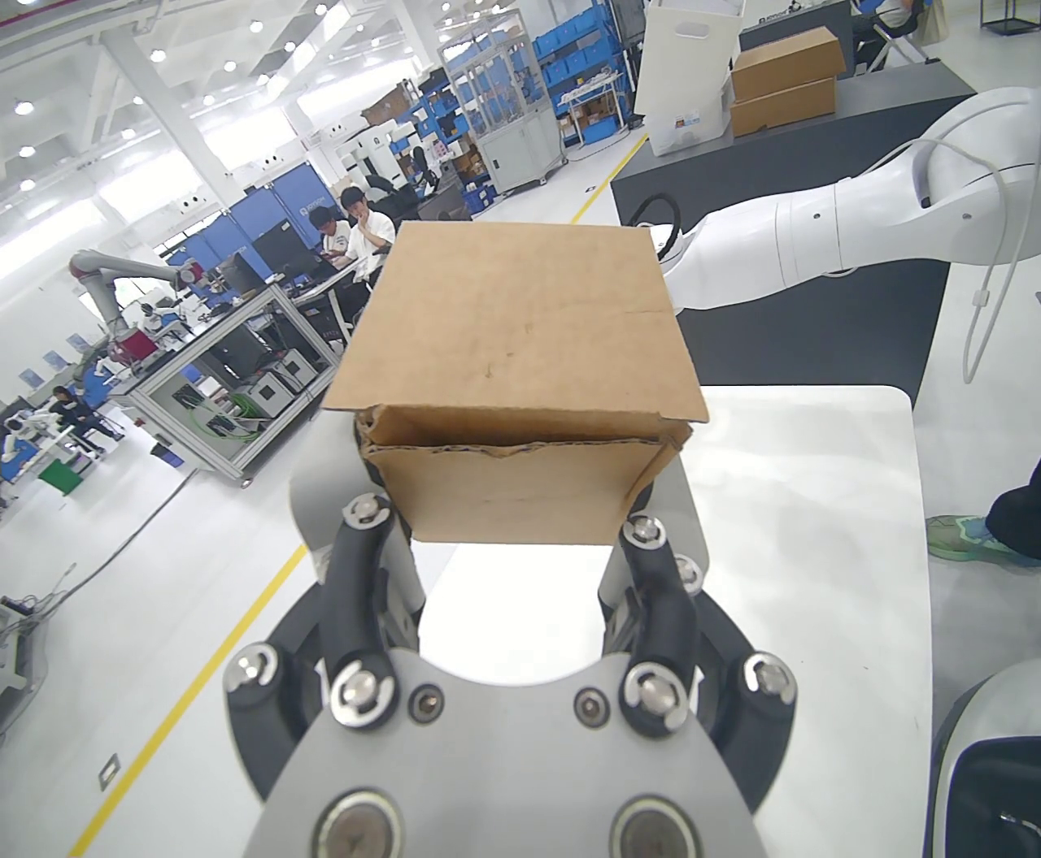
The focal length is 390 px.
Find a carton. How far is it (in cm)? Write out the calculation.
Location: (512, 343)
Opposite edges: (333, 380), (700, 386)
Span in the image = √((700 - 333)² + (386 - 380)²) = 367 px
Physical span ≈ 8.4 cm
Distance from the camera = focal length · physical span / span in the image = 390 · 8.4 / 367 = 8.9 cm
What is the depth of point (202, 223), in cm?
556.9
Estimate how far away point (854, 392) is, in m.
0.541
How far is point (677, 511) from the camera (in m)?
0.091
